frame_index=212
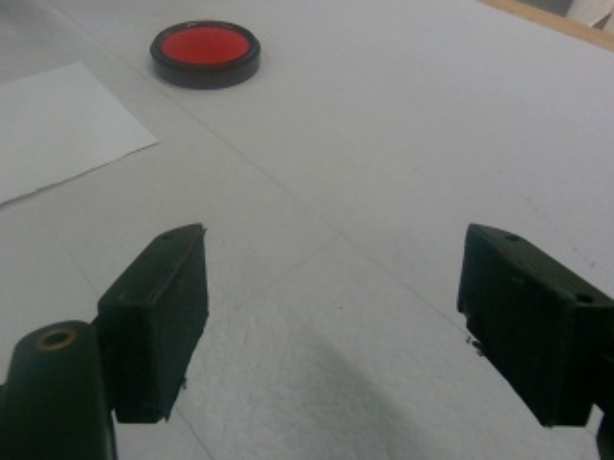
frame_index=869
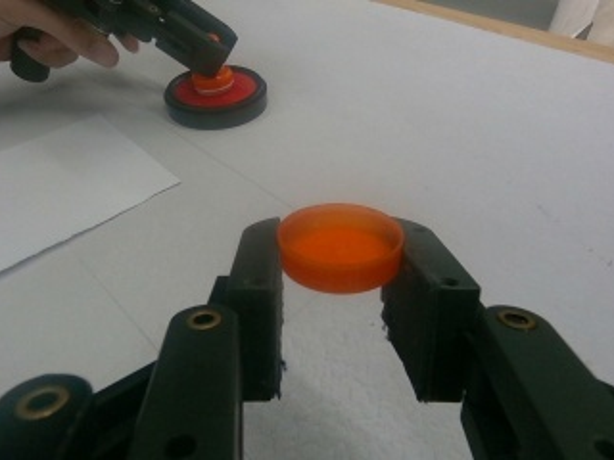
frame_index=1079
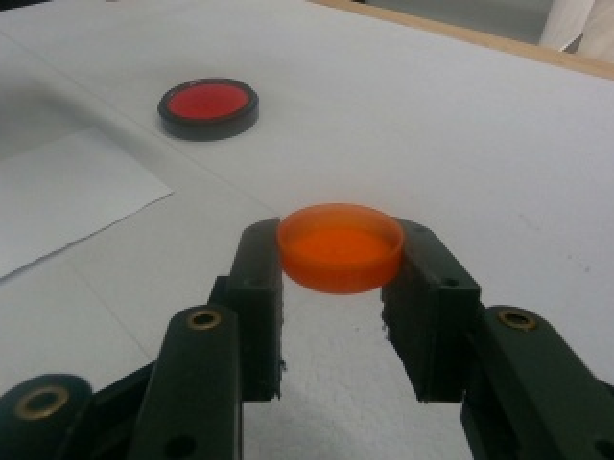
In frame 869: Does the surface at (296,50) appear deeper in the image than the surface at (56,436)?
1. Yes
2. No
1
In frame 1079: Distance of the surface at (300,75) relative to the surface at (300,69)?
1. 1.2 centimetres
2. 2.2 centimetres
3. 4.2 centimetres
1
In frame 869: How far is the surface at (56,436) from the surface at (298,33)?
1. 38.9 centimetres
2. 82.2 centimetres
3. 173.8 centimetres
1
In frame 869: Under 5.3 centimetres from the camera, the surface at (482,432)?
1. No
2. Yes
1
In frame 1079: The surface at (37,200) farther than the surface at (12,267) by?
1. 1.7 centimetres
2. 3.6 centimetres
2
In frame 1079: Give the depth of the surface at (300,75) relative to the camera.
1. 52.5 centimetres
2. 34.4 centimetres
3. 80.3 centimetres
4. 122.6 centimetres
2
